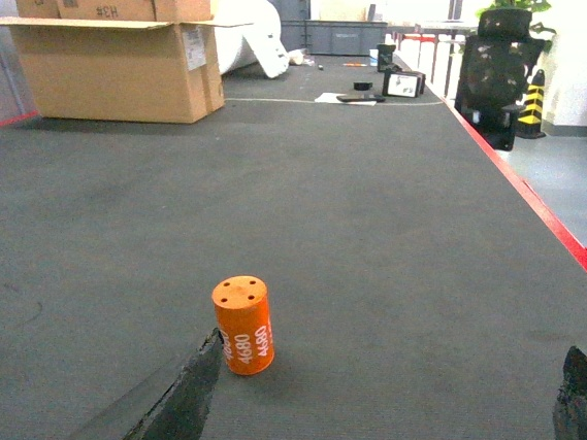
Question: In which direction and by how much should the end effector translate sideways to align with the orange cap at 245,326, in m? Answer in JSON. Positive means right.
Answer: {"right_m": -0.089}

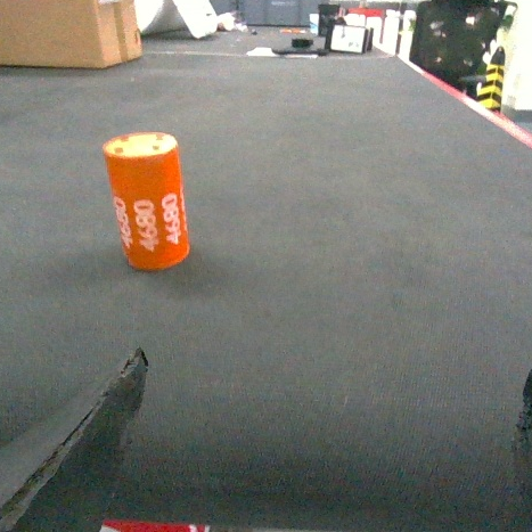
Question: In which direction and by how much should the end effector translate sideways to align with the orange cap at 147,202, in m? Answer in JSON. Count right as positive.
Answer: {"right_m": -0.093}

